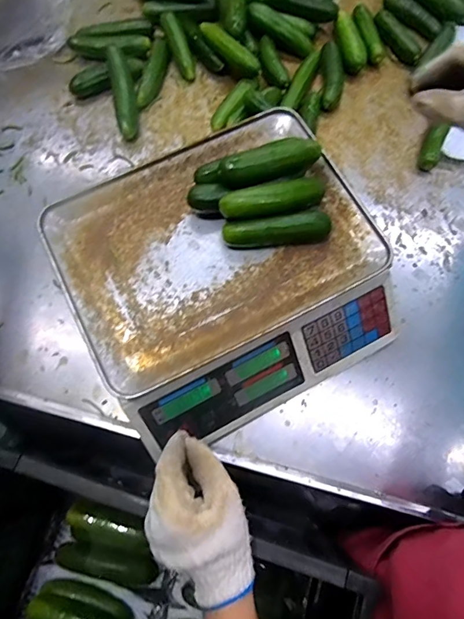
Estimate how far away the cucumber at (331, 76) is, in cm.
66.4
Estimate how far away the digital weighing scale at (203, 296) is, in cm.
50.6
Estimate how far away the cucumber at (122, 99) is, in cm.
64.0
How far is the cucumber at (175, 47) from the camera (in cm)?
67.9
